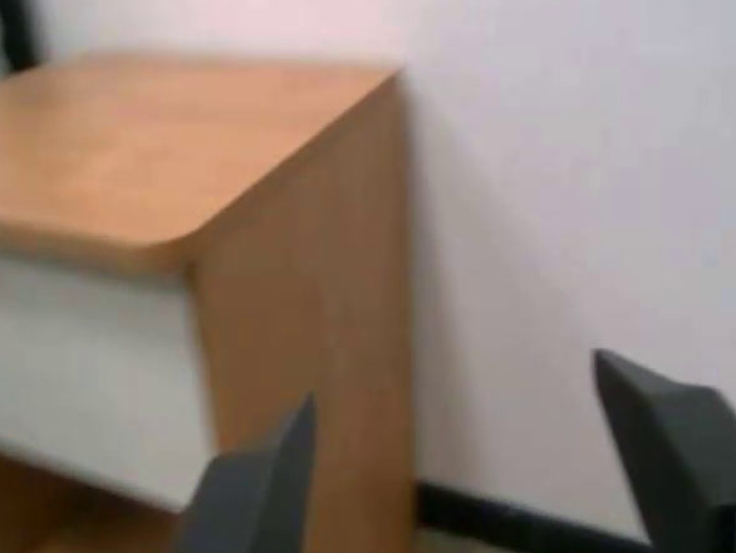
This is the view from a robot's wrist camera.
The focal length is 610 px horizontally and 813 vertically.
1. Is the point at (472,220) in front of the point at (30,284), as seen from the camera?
No
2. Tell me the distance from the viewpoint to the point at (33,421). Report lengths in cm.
45.5 cm
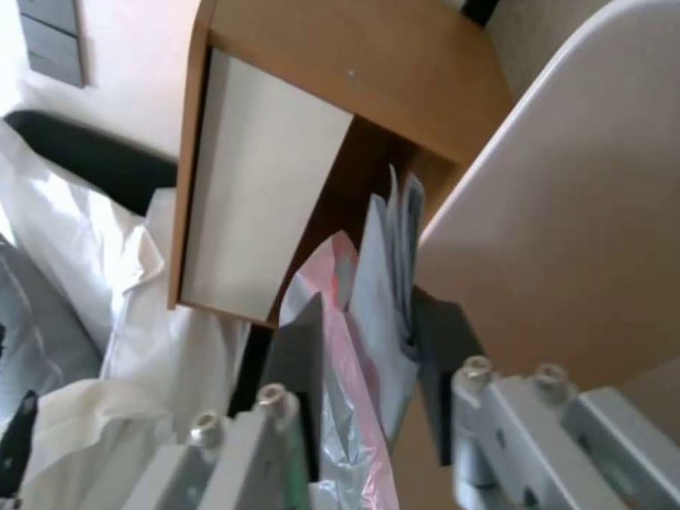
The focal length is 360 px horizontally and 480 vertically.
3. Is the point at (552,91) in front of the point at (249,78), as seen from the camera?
Yes
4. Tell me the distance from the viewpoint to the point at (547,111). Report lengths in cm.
15.6 cm
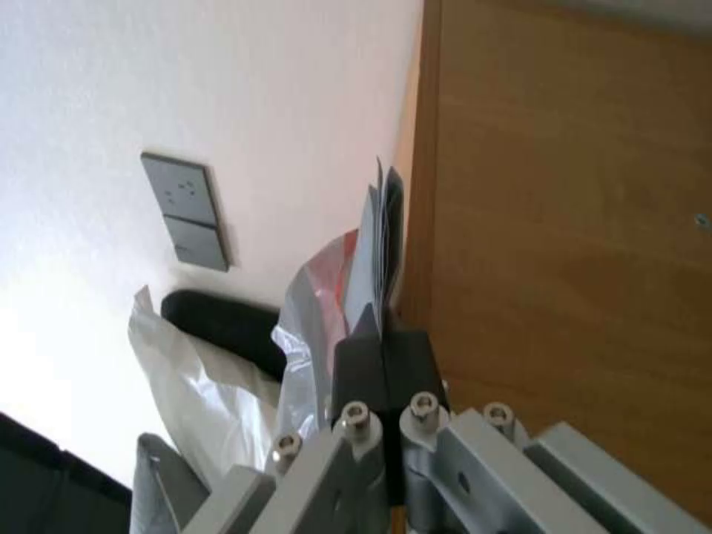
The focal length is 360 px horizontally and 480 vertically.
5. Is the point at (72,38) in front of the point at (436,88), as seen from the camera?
No
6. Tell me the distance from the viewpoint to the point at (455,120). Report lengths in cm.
20.1 cm
